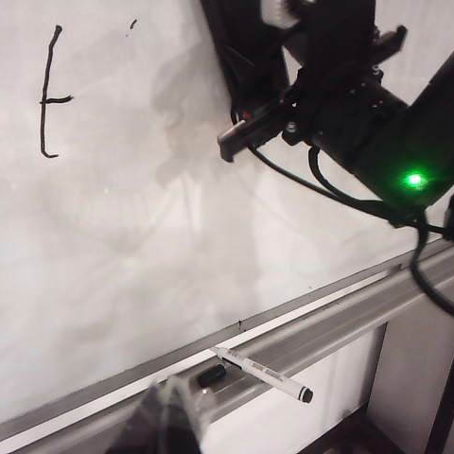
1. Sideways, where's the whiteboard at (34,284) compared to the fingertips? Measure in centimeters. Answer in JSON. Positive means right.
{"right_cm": -12.9}
